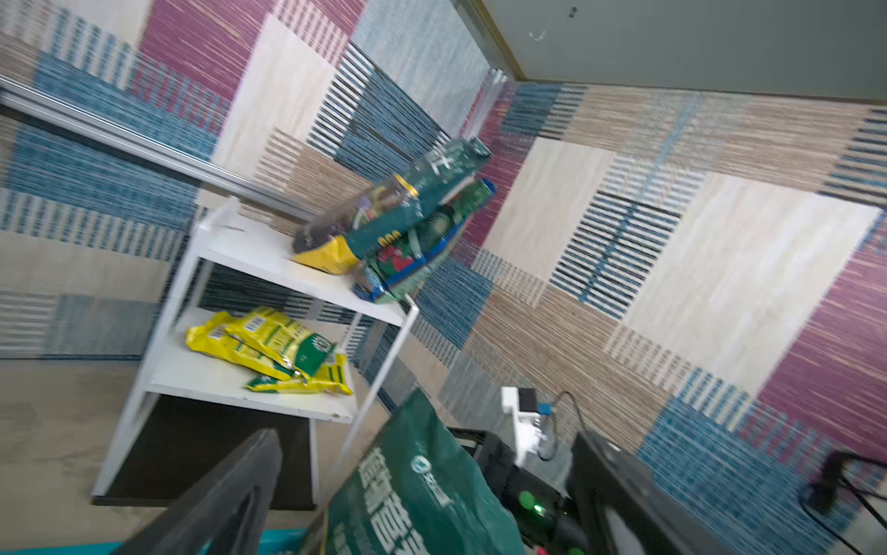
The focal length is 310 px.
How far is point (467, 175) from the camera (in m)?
0.425
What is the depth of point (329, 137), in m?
0.669
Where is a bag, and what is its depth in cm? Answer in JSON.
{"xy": [340, 237], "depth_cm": 42.9}
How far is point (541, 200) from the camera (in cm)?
75.0
